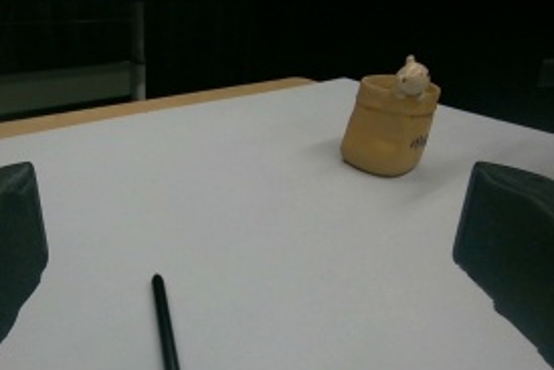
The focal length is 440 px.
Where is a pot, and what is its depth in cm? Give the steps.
Pixel: (387, 124)
Opposite edges: (373, 175), (412, 55)
Apparent size = sqrt((412 - 373)^2 + (175 - 55)^2) = 126 px
Real size: about 10.8 cm
Depth = focal length * real size / apparent size = 440 * 10.8 / 126 = 37.7 cm
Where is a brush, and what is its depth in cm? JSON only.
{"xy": [166, 348], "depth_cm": 21.2}
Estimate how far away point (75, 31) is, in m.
1.841
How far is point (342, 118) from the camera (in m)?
0.564
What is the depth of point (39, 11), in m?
1.743
